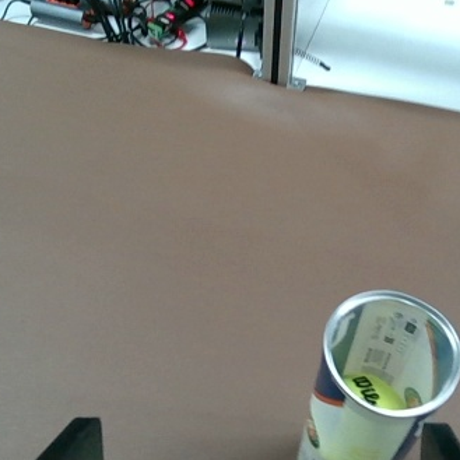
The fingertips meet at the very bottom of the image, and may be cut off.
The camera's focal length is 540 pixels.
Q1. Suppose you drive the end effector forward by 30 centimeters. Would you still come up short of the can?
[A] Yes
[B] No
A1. B

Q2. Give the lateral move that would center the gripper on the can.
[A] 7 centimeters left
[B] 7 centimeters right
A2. B

